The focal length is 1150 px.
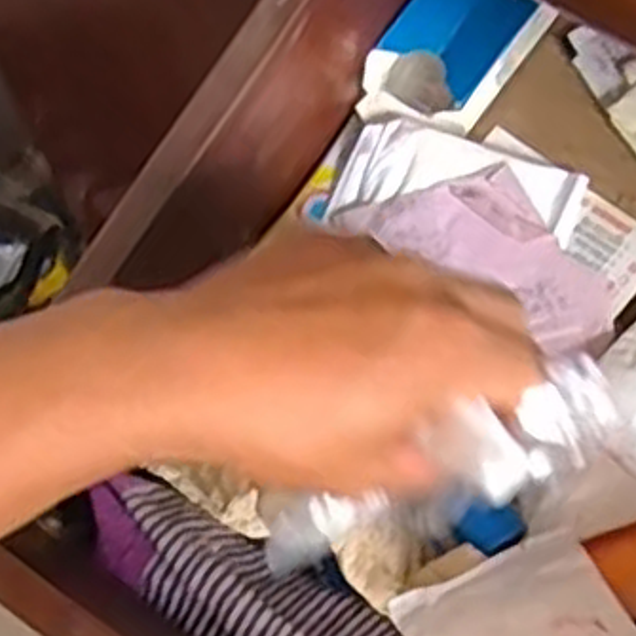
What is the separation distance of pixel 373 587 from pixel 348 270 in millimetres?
131

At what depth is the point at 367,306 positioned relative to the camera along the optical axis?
313mm

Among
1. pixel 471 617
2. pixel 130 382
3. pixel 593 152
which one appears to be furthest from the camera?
pixel 593 152

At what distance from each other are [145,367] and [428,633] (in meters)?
0.158

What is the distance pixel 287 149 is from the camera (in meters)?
0.480

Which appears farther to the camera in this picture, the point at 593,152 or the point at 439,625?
the point at 593,152

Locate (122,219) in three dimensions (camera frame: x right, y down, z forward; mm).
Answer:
(-67, -33, 401)

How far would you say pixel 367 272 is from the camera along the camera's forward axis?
0.323 metres

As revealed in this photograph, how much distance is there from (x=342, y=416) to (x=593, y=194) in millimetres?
192

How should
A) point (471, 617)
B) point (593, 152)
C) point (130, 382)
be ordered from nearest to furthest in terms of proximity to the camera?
point (130, 382) → point (471, 617) → point (593, 152)

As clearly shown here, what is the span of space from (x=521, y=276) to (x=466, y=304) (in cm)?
12.1

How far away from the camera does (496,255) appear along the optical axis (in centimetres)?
45.0

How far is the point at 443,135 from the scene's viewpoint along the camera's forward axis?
46.9 centimetres

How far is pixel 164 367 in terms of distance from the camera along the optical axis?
0.289m

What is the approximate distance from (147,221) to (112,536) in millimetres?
110

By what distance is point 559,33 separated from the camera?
18.70 inches

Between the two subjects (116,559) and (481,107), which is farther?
(481,107)

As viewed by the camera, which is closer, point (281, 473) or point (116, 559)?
point (281, 473)

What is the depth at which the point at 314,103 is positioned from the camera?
18.72 inches

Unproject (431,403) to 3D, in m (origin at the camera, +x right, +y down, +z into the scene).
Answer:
(0.033, 0.025, 0.327)

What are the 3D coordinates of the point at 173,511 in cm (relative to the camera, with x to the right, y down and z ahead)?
(-5.1, 6.8, 40.5)

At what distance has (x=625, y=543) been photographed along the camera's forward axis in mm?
405

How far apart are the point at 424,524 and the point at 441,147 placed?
0.539 feet
